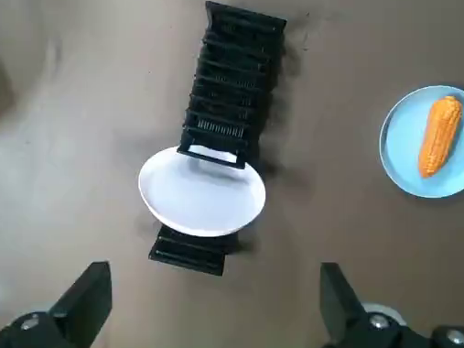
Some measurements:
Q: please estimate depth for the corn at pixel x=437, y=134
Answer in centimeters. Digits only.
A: 55.1
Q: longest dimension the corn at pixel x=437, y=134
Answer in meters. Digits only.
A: 0.132
